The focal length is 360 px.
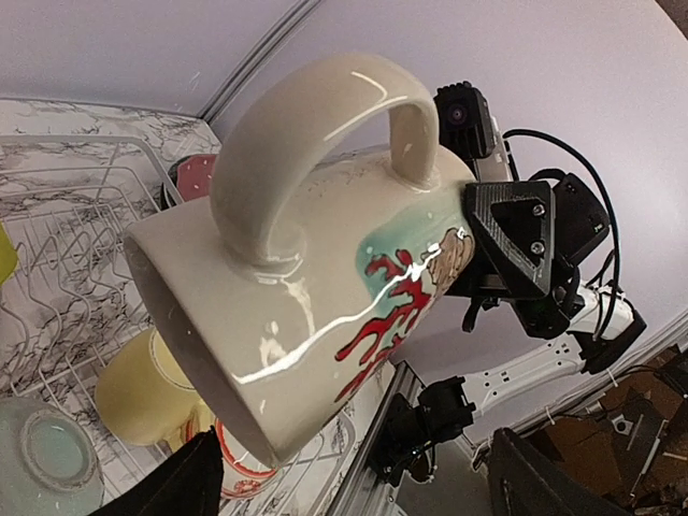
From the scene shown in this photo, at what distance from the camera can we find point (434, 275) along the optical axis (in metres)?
0.127

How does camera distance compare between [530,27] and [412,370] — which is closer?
[530,27]

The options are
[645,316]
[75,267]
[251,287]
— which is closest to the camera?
[251,287]

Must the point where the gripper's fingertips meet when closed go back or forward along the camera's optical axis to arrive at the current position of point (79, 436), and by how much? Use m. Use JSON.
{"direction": "forward", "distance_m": 0.072}

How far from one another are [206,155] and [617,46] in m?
0.785

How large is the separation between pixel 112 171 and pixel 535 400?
2.928 ft

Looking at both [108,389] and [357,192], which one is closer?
[357,192]

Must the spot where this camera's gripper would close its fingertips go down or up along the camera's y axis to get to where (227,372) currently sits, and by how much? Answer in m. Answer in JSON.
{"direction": "up", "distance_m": 0.030}

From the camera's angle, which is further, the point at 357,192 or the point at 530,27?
the point at 530,27

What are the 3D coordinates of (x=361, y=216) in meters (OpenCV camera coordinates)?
(0.003, -0.015, 0.108)

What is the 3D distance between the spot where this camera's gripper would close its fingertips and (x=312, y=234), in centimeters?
6.2

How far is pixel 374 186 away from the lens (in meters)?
0.117

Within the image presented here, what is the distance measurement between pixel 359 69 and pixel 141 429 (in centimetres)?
27.6

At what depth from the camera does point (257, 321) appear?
0.262ft

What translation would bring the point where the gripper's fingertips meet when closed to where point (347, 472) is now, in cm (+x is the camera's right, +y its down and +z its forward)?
(-0.5, 22.8, 34.6)

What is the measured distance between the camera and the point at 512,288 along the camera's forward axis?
6.84 inches

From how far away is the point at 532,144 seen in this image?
1.927ft

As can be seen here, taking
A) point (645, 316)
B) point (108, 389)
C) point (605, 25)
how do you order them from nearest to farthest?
point (108, 389) < point (605, 25) < point (645, 316)

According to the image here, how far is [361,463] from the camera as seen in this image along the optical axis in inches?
18.48

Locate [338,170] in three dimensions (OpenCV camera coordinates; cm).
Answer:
(-0.4, -3.1, 11.7)

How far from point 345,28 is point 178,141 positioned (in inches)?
16.16

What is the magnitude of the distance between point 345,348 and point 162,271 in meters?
0.050

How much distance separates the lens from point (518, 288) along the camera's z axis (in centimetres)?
17.2

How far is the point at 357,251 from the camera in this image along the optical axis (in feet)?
0.336

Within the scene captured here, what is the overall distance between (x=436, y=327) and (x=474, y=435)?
291 mm

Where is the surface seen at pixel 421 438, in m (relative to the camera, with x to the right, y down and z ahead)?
(0.109, 0.265, 0.508)

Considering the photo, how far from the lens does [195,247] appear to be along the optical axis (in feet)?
0.260
